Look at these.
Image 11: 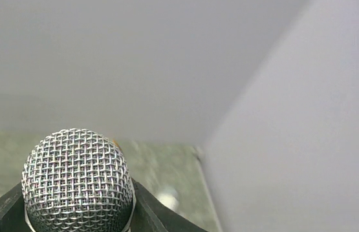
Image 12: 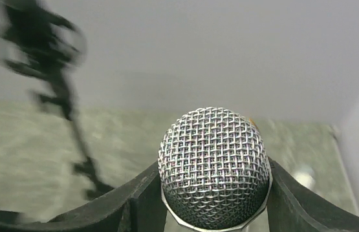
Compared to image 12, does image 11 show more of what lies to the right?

yes

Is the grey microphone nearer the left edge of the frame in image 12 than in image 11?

no

